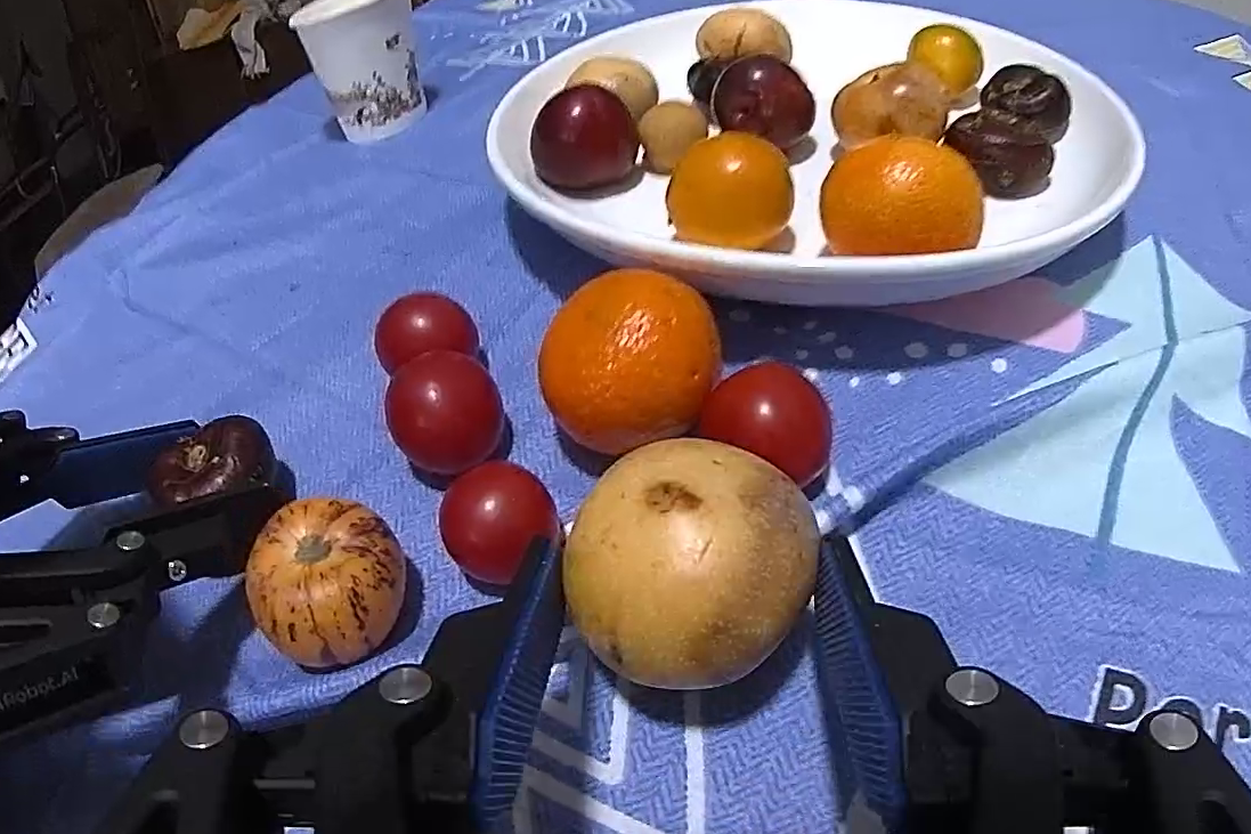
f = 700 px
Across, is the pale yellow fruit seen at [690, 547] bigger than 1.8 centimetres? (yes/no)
Yes
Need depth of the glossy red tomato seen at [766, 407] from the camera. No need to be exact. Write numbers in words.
Fifteen centimetres
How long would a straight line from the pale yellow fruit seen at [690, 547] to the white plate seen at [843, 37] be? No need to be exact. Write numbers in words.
Thirty-two centimetres
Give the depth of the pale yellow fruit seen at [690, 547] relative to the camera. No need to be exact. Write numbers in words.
Ten centimetres
